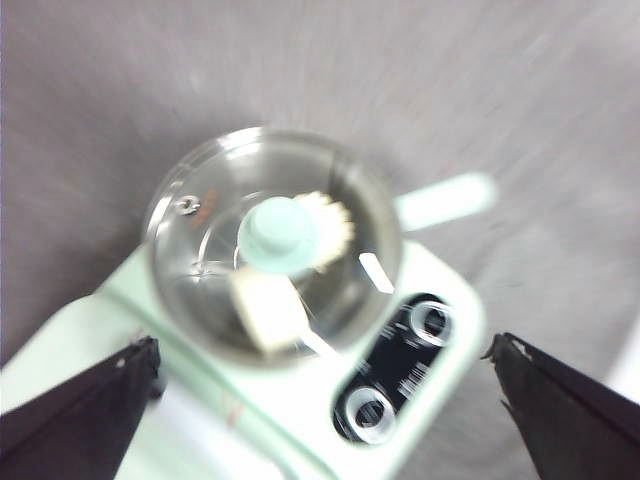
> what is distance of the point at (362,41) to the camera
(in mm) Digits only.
484
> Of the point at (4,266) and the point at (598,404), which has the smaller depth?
point at (598,404)
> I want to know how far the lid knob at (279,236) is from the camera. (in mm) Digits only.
234
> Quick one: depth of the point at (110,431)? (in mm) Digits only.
100
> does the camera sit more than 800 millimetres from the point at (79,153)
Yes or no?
No
